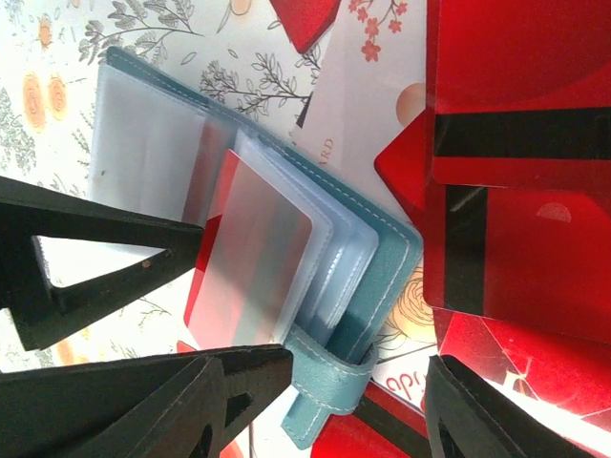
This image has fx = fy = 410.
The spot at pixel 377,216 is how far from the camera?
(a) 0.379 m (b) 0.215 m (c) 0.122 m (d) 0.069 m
(c) 0.122 m
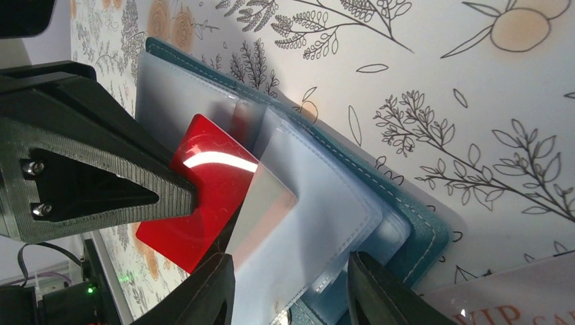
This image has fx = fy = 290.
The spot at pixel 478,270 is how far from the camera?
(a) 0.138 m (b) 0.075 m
(b) 0.075 m
